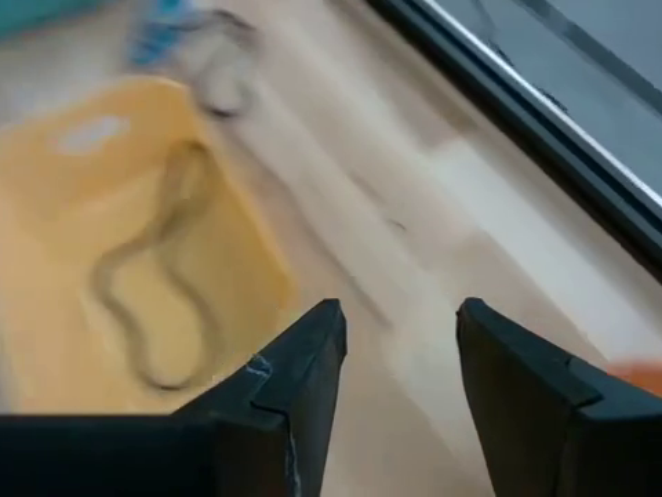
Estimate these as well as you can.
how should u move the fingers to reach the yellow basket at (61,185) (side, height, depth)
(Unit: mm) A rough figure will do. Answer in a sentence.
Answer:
It's 166 mm left, 4 mm up and 127 mm forward.
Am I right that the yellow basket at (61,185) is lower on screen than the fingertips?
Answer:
No.
